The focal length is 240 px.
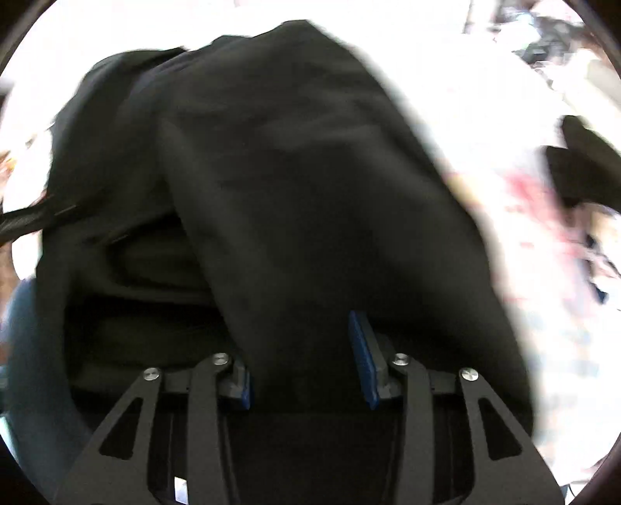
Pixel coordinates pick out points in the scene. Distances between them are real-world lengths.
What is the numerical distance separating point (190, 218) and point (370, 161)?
108 mm

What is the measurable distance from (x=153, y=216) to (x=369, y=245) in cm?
13.8

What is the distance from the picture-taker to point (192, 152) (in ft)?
0.438

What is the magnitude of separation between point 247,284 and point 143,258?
8.1 centimetres

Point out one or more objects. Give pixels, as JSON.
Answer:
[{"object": "checked bed cover", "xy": [524, 233]}]

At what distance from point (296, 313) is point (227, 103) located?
0.151m

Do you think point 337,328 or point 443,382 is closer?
point 443,382

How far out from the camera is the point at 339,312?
0.116m

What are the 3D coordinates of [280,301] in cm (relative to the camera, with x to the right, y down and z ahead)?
(-1.4, 2.2, 11.7)

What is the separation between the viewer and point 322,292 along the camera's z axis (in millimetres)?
118

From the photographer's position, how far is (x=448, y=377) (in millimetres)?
69

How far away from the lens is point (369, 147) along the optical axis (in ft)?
0.417

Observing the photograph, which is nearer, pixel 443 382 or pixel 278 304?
pixel 443 382

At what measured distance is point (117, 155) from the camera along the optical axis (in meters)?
0.142

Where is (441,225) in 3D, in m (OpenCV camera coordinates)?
(0.074, -0.018, 0.117)

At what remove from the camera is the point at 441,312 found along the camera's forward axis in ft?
0.355

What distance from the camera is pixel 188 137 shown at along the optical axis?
137 mm
